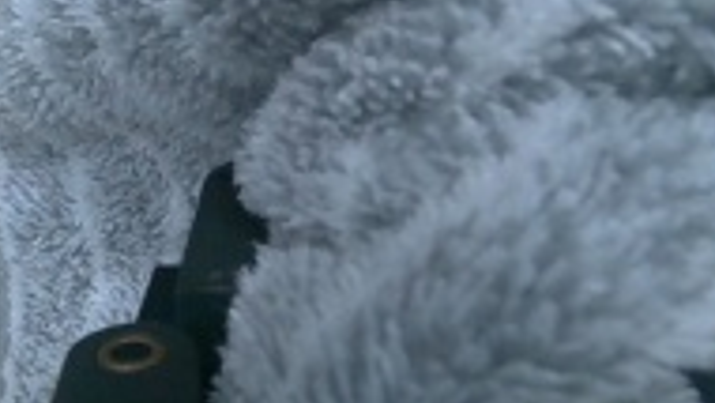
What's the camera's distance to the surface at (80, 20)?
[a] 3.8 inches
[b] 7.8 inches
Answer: a
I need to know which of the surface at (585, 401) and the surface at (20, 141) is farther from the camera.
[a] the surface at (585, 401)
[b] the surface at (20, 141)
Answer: b
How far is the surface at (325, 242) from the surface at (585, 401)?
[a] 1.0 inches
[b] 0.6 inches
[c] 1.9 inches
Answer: a
